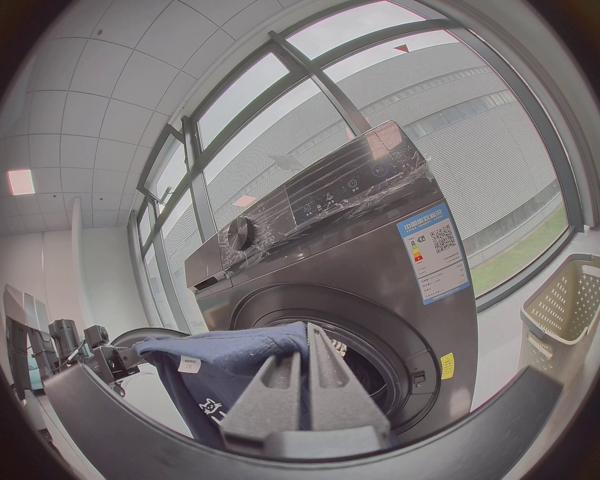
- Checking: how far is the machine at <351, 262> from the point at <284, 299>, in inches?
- 5.3 inches
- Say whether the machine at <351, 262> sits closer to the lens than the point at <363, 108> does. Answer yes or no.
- yes
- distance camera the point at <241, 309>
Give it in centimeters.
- 31.9 centimeters
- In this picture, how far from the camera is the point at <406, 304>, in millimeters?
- 177 millimeters
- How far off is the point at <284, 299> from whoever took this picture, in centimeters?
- 26.8 centimeters
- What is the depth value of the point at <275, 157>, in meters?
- 1.168 meters
